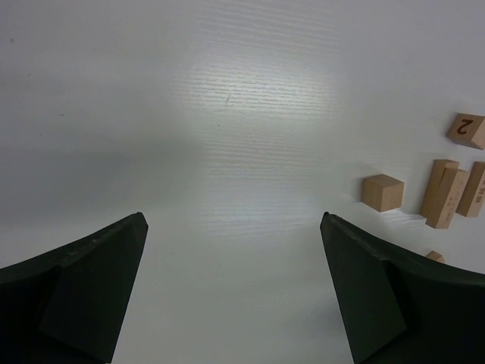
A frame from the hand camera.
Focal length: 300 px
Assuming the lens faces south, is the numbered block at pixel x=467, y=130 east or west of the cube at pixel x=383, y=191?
West.
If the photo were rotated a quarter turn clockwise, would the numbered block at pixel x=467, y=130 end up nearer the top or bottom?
Bottom.
